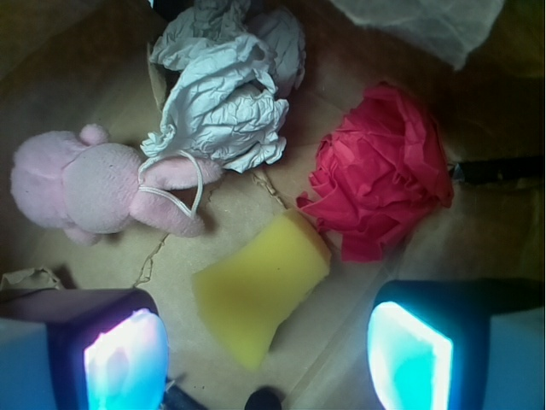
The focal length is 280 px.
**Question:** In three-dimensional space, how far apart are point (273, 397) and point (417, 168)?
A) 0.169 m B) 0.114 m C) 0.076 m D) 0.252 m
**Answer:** B)

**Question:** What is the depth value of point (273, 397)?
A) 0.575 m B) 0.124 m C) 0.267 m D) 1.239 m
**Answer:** B)

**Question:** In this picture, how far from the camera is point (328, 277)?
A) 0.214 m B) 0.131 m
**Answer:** B)

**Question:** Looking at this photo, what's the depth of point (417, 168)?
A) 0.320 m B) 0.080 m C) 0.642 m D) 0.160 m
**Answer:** B)

